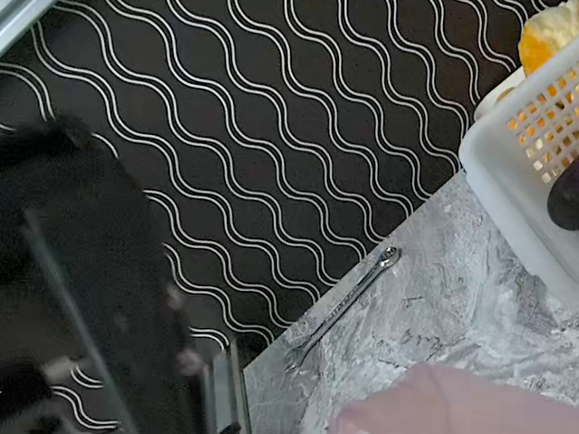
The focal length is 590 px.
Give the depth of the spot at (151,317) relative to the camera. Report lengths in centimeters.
That's 11.8 centimeters.

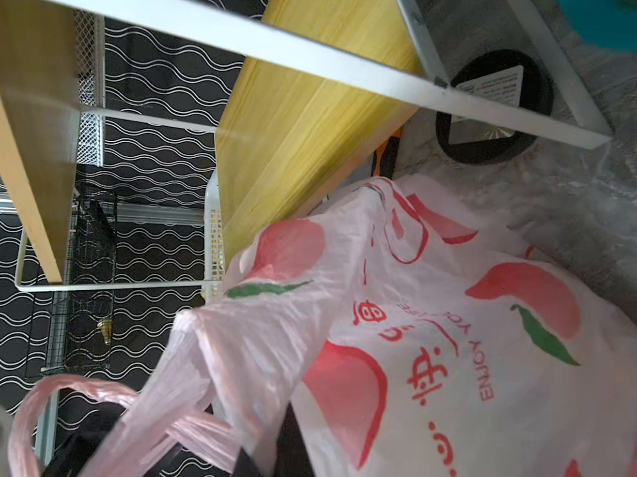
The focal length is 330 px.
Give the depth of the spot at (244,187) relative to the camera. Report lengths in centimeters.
That's 32.4 centimeters.

